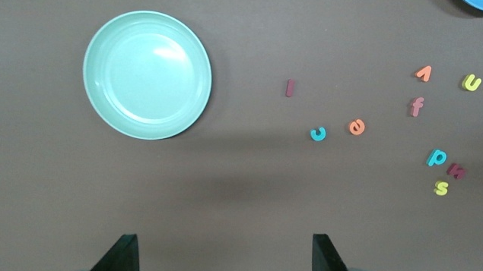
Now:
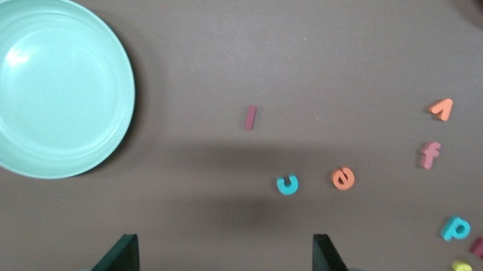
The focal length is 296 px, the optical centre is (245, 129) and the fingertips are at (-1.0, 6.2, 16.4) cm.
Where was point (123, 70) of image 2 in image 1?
[201, 61]
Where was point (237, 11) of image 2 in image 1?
[277, 12]
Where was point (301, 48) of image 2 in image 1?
[323, 36]
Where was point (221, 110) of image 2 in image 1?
[269, 84]
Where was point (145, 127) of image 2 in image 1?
[216, 99]
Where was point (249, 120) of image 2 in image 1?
[289, 90]
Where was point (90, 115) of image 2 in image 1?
[177, 94]
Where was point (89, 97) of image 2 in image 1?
[175, 81]
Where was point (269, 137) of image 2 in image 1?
[303, 100]
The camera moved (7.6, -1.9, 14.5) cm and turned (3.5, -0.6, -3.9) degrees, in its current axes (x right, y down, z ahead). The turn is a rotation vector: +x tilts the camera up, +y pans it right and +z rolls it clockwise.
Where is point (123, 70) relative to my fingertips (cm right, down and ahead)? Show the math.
Match in image 1: (201, 61)
Lens distortion: small
Without the rotation = (201, 61) rotated by (-3.5, 0.6, 3.9) degrees = (209, 77)
Shift in x = 209 - 123 = 86 px
Pixels from centre = 209 - 245 = -36 px
Depth = (focal length × move right - pixels from centre × move ahead) / shift = (296 × 7.6 - (-36) × 14.5) / 86 = (2249.6 - (-522)) / 86 = 2771.6 / 86 = 32.2 cm
Right of the camera = (x - centre x) × depth / focal length = (123 - 245) × 32.2 / 296 = -13.3 cm
Down from the camera = (y - centre y) × depth / focal length = (70 - 129) × 32.2 / 296 = -6.4 cm
Offset = (right, down, depth) - fingertips = (-13.3, -6.4, 32.2) - (-1.0, 6.2, 16.4) = (-12.3, -12.6, 15.8) cm
Would closing now pinch that exact spot? no
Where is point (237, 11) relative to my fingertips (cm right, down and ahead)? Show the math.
Match in image 1: (277, 12)
Lens distortion: small
Without the rotation = (277, 12) rotated by (-3.5, 0.6, 3.9) degrees = (287, 35)
Shift in x = 287 - 237 = 50 px
Pixels from centre = 287 - 245 = 42 px
Depth = (focal length × move right - pixels from centre × move ahead) / shift = (296 × 7.6 - 42 × 14.5) / 50 = (2249.6 - 609) / 50 = 1640.6 / 50 = 32.8 cm
Right of the camera ≈ -0.8 cm
Down from the camera ≈ -13.2 cm
Offset = (right, down, depth) - fingertips = (-0.8, -13.2, 32.8) - (-1.0, 6.2, 16.4) = (0.2, -19.4, 16.4) cm
Would closing now pinch that exact spot? no
